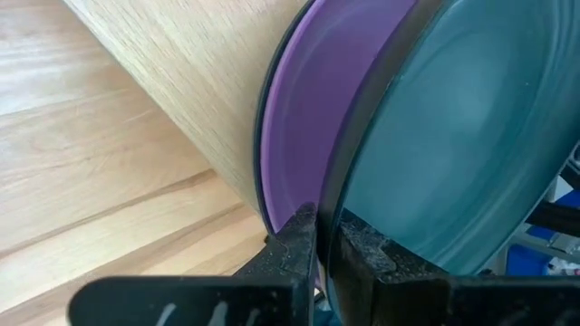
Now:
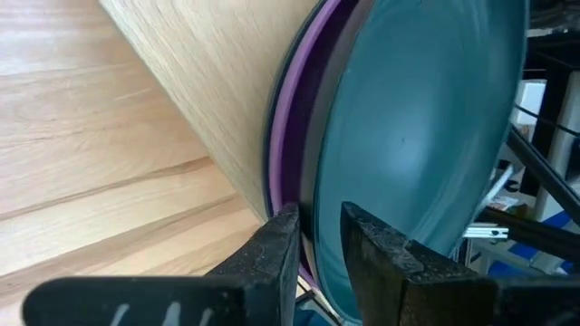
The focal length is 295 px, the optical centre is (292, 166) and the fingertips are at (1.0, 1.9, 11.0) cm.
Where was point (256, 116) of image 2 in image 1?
[250, 127]
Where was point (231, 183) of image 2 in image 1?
[235, 192]
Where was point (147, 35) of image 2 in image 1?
[146, 67]
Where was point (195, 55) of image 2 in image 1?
[191, 79]
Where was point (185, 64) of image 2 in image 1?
[183, 89]
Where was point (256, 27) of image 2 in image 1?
[244, 46]
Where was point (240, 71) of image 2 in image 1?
[234, 88]
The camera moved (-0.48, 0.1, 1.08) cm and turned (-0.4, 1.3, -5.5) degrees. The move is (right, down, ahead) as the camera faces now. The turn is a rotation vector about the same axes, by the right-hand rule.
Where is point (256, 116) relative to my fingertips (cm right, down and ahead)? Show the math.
Match in image 1: (250, 127)
Lens distortion: small
Corrected for the turn = (250, 127) rotated by (0.4, -1.3, 5.5) degrees = (247, 121)
Shift in x = 247 − 256 = -9 px, too small to triangulate
Depth by eye ≈ 14.5 cm
Right of the camera = (x − centre x) × depth / focal length = (256 − 292) × 14.5 / 295 = -1.8 cm
Down from the camera = (y − centre y) × depth / focal length = (116 − 166) × 14.5 / 295 = -2.5 cm
Offset = (right, down, depth) − fingertips = (-1.8, -2.5, 14.5) − (1.0, 1.9, 11.0) = (-2.8, -4.4, 3.5) cm
Between the fingers? no
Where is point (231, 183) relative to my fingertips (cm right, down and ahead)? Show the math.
Match in image 1: (235, 192)
Lens distortion: small
Corrected for the turn = (235, 192) rotated by (0.4, -1.3, 5.5) degrees = (226, 184)
Shift in x = 226 − 231 = -5 px, too small to triangulate
Depth by eye ≈ 15.0 cm
Right of the camera = (x − centre x) × depth / focal length = (231 − 292) × 15.0 / 295 = -3.1 cm
Down from the camera = (y − centre y) × depth / focal length = (183 − 166) × 15.0 / 295 = 0.9 cm
Offset = (right, down, depth) − fingertips = (-3.1, 0.9, 15.0) − (1.0, 1.9, 11.0) = (-4.1, -1.0, 4.0) cm
Between the fingers? no
